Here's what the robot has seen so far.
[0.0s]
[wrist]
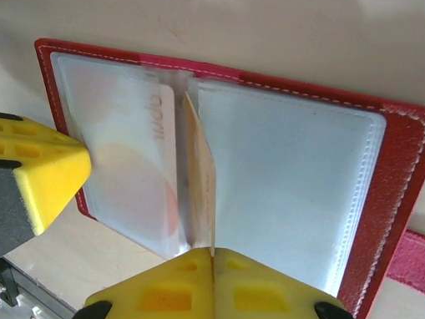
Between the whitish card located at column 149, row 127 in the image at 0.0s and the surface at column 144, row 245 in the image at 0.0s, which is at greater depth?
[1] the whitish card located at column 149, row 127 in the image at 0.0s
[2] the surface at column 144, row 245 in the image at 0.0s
2
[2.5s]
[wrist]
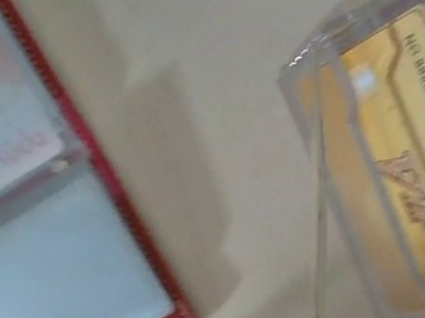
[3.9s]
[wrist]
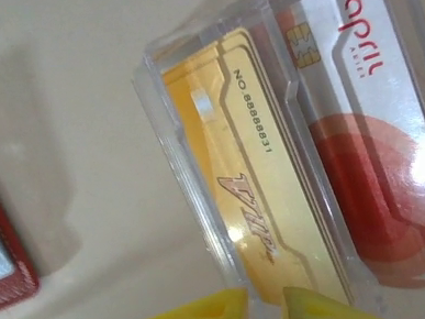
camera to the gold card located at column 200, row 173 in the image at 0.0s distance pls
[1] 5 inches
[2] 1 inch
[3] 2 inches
1
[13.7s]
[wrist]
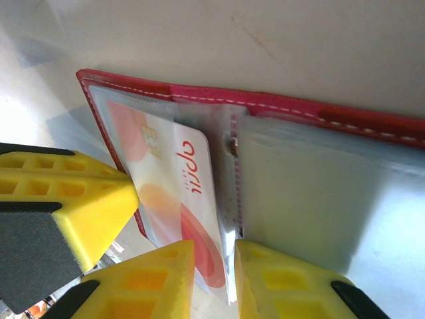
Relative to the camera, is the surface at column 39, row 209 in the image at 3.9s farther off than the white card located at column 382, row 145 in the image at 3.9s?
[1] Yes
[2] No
1
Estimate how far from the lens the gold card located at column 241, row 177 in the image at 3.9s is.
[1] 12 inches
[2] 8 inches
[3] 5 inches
3
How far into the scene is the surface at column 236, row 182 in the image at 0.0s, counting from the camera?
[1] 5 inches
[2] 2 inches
1
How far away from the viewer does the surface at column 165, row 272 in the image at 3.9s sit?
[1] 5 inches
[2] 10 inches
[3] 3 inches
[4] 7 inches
4
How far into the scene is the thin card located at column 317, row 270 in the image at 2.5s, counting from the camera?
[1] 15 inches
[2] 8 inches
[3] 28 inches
2
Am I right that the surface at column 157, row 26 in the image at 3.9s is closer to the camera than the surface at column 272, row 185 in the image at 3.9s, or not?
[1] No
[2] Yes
1
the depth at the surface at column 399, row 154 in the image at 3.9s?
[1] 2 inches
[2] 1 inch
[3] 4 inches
3
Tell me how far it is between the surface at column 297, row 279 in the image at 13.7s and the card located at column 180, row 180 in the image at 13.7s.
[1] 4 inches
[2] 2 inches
2
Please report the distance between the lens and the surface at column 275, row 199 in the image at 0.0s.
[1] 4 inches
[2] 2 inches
1
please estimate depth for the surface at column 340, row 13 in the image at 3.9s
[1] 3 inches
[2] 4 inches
2
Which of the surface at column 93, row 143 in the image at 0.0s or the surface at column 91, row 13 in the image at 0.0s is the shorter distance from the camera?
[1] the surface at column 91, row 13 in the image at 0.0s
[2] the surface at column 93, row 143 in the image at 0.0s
1
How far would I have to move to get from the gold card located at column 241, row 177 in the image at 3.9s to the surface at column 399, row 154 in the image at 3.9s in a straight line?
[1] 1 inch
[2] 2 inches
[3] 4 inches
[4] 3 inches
2
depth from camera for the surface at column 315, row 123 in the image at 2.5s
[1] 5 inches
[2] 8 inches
2
